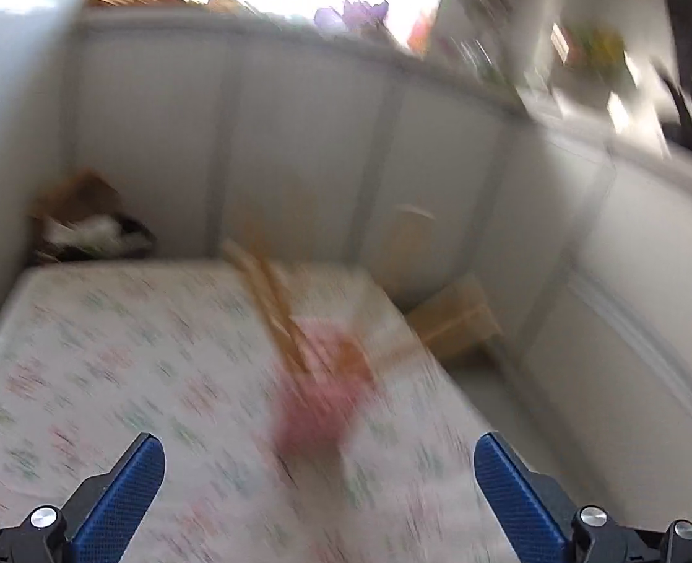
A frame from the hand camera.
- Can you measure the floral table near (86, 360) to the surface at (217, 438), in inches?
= 7.4
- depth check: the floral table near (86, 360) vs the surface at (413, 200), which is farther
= surface at (413, 200)
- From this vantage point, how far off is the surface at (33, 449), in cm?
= 24.1
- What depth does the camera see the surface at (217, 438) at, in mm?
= 334
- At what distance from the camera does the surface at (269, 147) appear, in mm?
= 889
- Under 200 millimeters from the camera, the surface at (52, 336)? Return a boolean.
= false
